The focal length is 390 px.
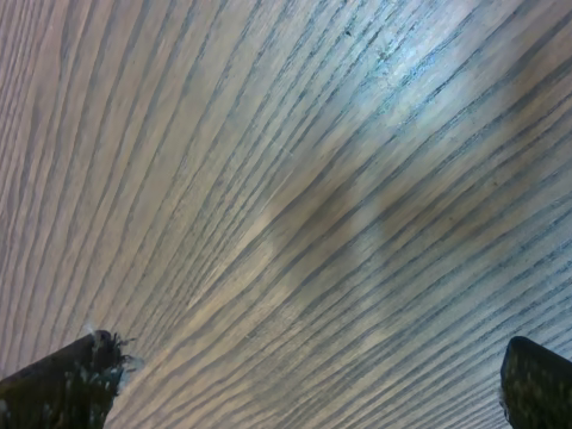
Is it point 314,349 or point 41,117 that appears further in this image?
point 41,117

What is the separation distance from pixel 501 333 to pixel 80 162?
0.648ft

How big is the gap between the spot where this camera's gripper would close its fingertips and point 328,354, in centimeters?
7.9

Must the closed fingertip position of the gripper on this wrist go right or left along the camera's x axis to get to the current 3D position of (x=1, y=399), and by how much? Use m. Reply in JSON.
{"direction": "left", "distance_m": 0.054}

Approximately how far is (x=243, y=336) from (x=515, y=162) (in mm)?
138

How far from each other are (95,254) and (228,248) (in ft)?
0.279

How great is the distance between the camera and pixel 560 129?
105mm

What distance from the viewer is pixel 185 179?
169 mm

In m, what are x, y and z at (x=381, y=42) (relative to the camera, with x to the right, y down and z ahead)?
(0.030, -0.054, 0.118)

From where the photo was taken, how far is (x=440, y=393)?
151 millimetres

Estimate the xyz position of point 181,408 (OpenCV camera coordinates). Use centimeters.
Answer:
(-5.9, 11.1, 22.7)

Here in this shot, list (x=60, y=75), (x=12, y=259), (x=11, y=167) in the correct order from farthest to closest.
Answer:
(x=12, y=259), (x=11, y=167), (x=60, y=75)

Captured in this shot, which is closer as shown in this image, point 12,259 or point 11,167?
point 11,167

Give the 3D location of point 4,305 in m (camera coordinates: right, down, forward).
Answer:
(-0.186, 0.060, 0.270)

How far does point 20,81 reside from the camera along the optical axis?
0.630 ft

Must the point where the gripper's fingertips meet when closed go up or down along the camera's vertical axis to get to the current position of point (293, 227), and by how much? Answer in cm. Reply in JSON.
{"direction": "up", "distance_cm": 2.9}

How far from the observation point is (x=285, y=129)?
142 millimetres

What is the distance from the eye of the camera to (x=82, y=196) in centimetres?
20.1

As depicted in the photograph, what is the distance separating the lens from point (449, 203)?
0.411ft

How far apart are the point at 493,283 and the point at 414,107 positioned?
6.6 centimetres

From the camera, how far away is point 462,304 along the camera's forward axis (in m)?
0.135

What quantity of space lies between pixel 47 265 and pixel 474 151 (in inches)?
9.24

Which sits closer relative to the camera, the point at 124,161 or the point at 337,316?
the point at 337,316

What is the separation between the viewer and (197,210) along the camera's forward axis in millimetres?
172

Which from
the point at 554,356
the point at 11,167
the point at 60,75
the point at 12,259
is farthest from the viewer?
the point at 12,259

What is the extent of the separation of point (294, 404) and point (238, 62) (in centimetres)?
15.6

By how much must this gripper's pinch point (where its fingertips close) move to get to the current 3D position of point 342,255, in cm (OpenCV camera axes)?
(1.5, -1.9, 5.4)
